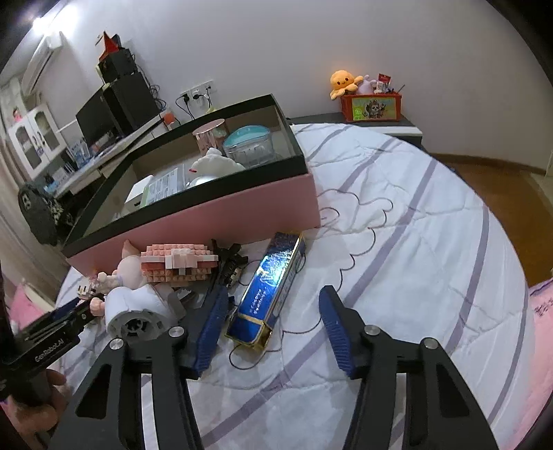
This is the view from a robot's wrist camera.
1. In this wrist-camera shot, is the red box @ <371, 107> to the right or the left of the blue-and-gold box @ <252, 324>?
right
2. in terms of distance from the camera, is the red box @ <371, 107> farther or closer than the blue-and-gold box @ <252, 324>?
farther
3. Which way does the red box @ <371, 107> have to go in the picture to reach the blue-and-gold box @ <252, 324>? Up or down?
down
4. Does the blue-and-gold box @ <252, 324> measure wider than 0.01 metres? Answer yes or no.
yes
